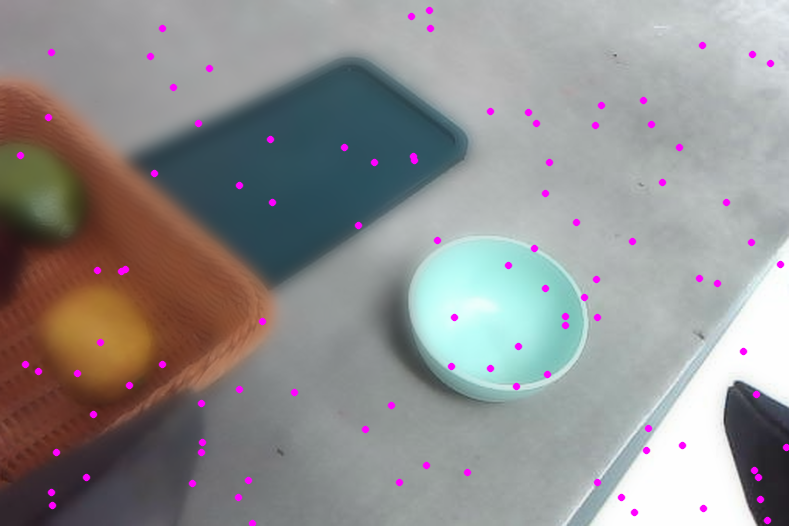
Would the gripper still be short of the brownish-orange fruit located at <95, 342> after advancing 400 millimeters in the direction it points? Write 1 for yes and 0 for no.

0

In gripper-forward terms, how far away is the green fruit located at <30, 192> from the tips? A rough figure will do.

322 millimeters forward.

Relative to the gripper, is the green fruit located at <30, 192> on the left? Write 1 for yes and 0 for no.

1

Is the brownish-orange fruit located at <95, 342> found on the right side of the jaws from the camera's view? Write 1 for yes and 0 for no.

0

